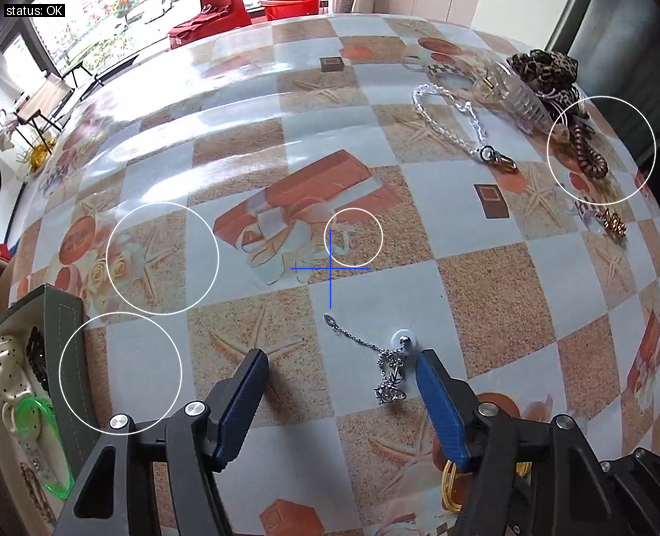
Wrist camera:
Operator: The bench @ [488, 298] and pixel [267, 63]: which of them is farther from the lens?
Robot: pixel [267, 63]
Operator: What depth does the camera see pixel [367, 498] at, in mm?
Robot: 97
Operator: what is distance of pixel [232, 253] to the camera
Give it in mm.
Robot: 143
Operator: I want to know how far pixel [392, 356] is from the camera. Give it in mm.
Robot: 121
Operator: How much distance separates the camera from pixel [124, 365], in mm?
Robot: 122
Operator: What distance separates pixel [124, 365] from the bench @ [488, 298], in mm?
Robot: 207
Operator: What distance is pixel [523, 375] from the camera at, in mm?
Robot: 114
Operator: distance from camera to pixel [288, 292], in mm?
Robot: 134
